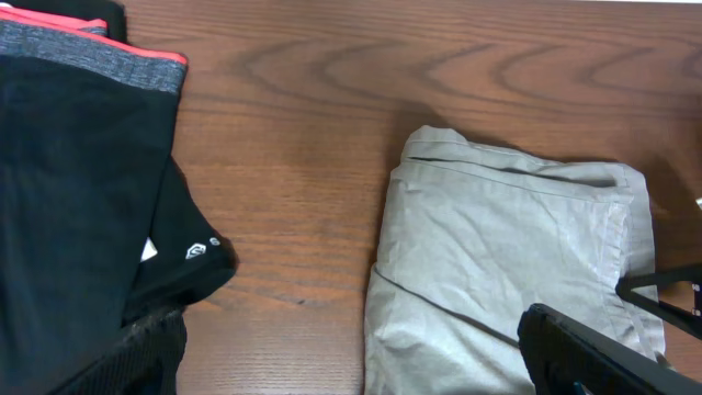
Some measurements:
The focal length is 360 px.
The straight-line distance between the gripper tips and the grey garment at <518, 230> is 31 centimetres.
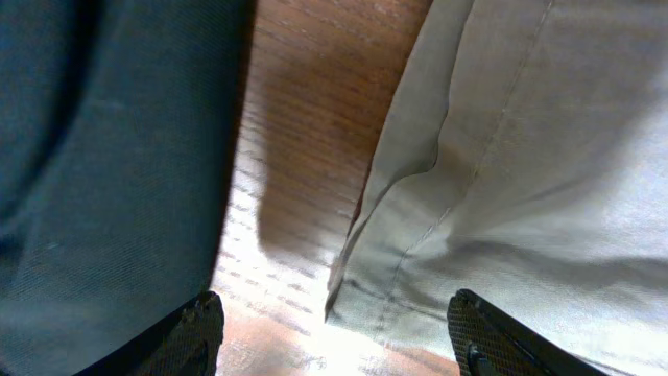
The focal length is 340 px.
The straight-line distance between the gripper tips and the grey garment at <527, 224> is 7 centimetres.
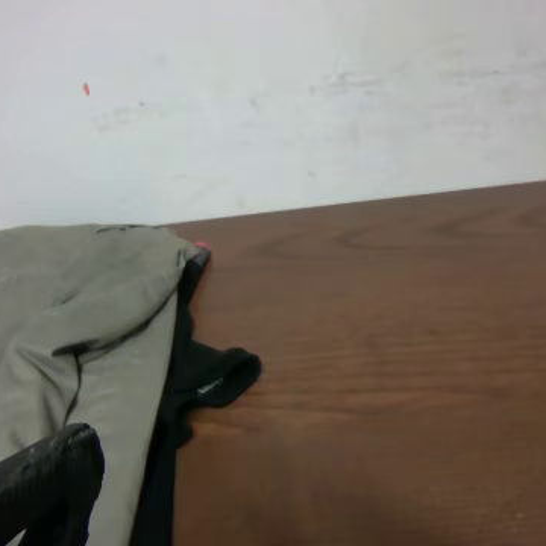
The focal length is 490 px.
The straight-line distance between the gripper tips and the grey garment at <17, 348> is 28 centimetres.
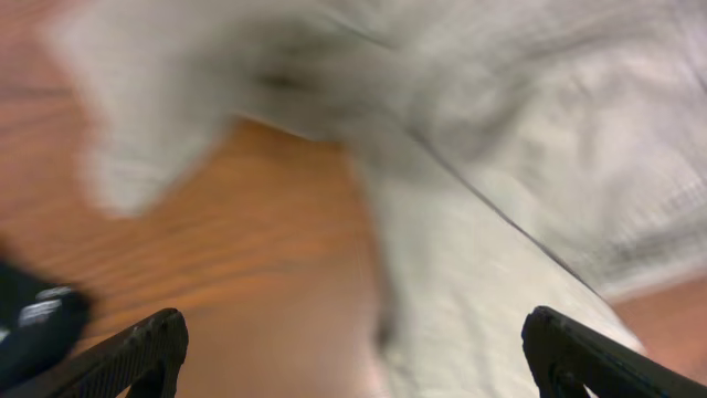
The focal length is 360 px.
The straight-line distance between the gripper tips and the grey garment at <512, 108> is 25 centimetres.
